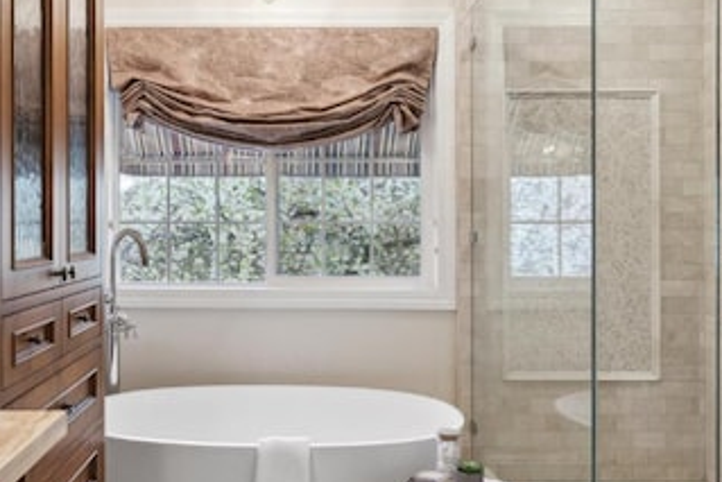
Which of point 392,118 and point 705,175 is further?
point 392,118

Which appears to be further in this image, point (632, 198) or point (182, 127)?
point (182, 127)

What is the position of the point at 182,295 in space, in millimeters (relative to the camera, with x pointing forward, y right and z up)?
(3328, -803, -242)

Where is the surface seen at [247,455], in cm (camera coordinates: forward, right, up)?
(238, -36, -68)

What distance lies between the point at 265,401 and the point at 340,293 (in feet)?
1.91

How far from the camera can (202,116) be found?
326 centimetres

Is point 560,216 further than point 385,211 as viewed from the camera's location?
No

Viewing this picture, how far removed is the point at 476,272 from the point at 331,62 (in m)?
1.11

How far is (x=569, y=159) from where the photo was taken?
8.30ft

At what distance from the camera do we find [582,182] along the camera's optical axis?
2.47m

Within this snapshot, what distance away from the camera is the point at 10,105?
1.37 metres

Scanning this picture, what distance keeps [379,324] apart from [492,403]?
1.92ft

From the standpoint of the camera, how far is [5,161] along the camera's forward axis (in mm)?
1349

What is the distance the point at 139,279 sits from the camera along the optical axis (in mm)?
3397

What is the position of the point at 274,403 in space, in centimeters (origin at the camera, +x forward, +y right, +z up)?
(321, -37, -69)

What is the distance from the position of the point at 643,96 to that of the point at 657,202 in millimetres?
357

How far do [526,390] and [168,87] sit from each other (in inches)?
75.6

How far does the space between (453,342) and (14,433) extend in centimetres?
248

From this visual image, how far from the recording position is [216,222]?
3466 millimetres

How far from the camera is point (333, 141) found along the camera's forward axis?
3.34m

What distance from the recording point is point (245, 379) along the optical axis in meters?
3.34
